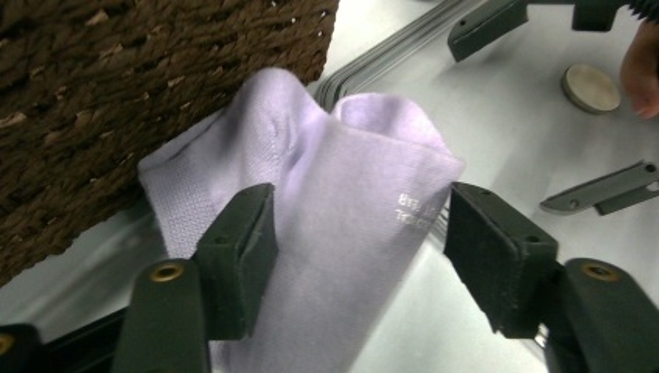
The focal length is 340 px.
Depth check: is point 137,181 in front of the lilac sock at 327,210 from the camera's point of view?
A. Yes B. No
B.
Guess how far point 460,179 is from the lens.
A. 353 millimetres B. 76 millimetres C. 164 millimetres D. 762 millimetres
C.
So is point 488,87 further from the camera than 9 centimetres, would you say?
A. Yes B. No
A.
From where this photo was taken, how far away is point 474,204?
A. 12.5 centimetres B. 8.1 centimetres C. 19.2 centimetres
B.
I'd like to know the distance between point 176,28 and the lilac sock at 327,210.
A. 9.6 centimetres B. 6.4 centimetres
B.
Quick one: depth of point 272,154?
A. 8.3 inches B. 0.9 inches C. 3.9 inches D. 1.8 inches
C.
